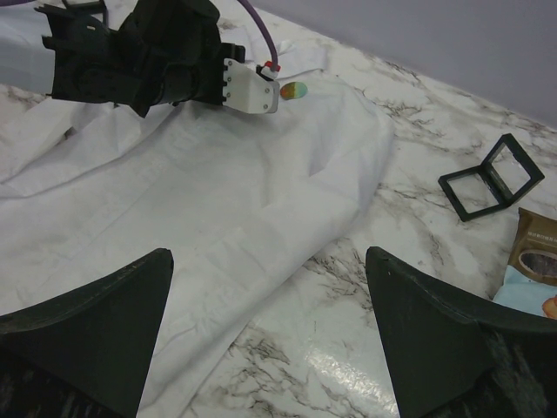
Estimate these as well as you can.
Prompt: Do you think pixel (207,360) or pixel (275,37) is closer to the camera?
Response: pixel (207,360)

Prompt: how far away is pixel (171,83) from the camera in this shot
[millimetres] Just the number.
Response: 381

Prompt: What's the depth to pixel (397,388), in millimetres? Just the number.
Response: 112

Prompt: Please report the distance between the lens and pixel (350,274). [millimetres] Just the number.
Response: 415

Prompt: How far back from the lens is pixel (258,171), in millimetres? Just the number.
Response: 478

Prompt: Estimate the distance from the camera to pixel (251,306). [millimetres] Just the number.
Response: 378

Prompt: Can you estimate how far pixel (350,274) is from pixel (258,171), in millimetres? Just the number.
Response: 187

